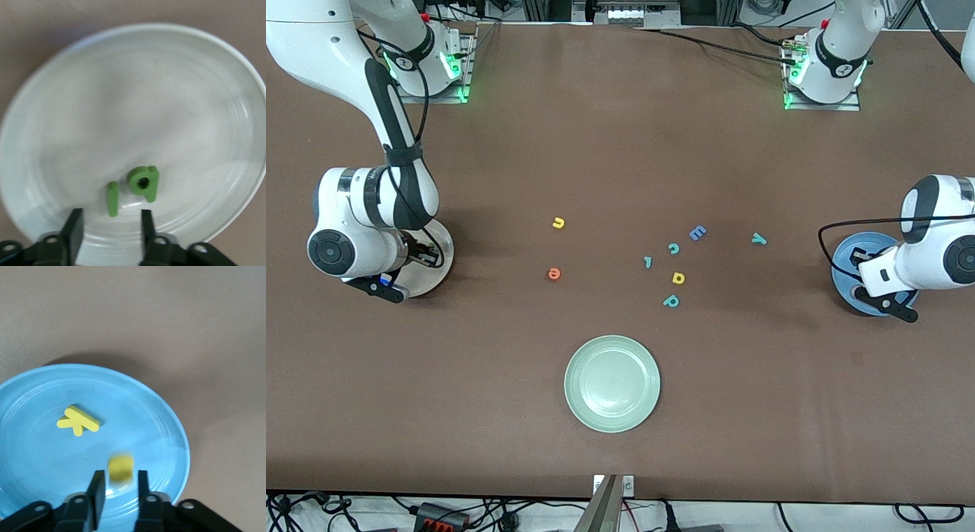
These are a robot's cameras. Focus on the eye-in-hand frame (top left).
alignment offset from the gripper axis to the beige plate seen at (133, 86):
Right: 0.01 m / up: 0.10 m.
